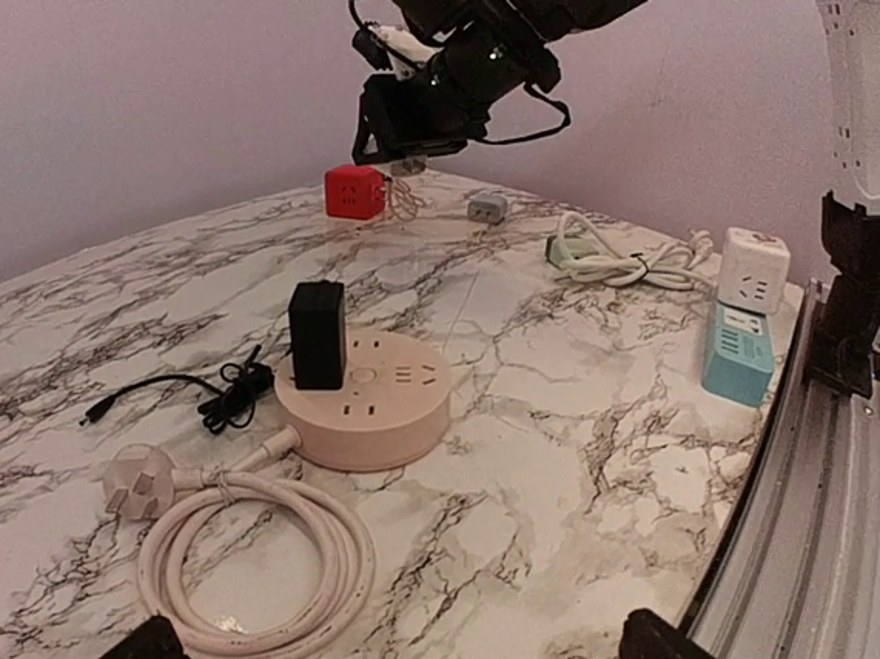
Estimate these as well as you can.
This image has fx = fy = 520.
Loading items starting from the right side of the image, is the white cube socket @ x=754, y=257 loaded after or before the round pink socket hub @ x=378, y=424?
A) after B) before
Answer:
B
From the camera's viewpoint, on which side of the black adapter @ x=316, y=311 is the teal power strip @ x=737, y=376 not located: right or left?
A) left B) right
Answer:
A
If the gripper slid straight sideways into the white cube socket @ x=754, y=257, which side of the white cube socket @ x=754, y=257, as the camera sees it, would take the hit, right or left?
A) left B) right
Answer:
A
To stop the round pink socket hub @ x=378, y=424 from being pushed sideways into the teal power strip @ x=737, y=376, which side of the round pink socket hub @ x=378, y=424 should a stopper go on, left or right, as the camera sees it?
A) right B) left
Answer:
A
